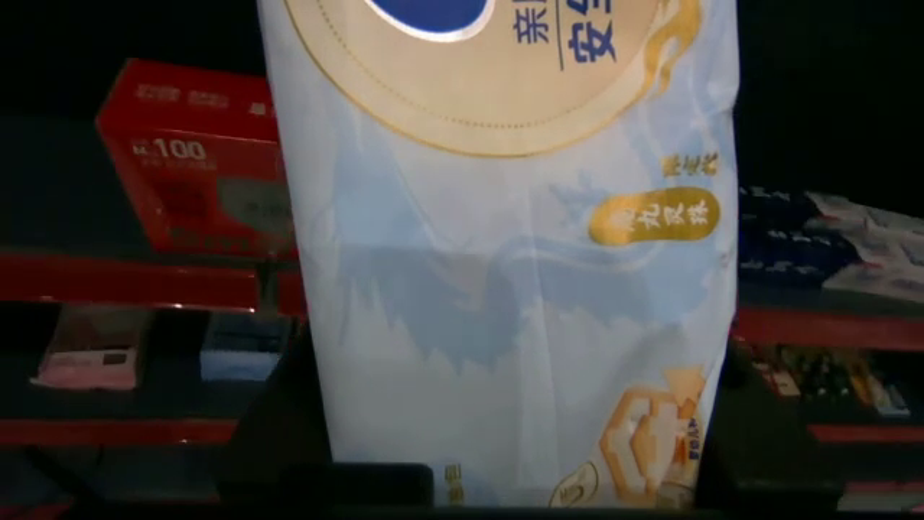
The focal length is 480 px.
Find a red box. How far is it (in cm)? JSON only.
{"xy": [188, 117], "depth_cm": 27.4}
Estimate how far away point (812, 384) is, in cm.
97.5
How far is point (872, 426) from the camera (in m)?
0.96
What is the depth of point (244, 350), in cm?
67.9
